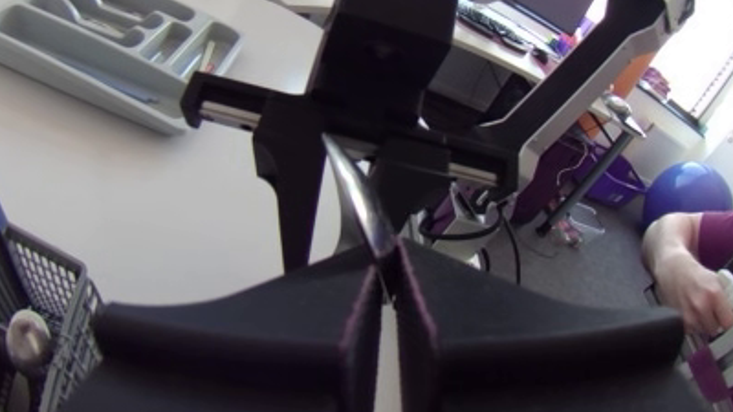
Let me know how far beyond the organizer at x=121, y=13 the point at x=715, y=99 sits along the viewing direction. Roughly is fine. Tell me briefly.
Around 6 feet, I think.
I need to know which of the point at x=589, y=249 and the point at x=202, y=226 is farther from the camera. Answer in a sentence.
The point at x=589, y=249 is more distant.
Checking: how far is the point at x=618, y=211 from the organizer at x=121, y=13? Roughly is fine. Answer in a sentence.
It's about 10 feet.
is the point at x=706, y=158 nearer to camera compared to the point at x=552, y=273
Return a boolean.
False
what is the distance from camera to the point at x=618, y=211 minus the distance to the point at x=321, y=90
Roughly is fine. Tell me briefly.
by 8 feet
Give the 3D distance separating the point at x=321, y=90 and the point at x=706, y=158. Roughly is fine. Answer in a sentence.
I'd say 12 feet.
